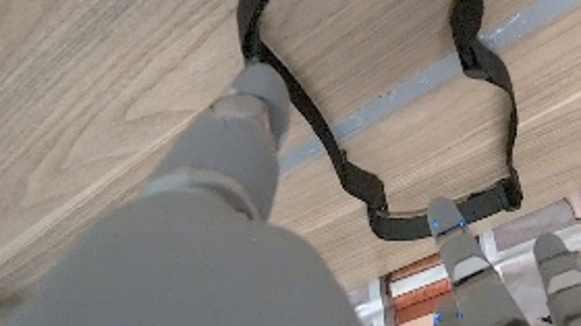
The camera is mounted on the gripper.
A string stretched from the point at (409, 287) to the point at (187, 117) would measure 13.9 inches.
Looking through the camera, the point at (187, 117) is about 12.9 inches away.
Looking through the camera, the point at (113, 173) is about 14.8 inches away.
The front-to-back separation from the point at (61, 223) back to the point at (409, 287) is 5.2 inches.
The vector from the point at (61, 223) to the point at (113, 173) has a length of 3.2 inches.
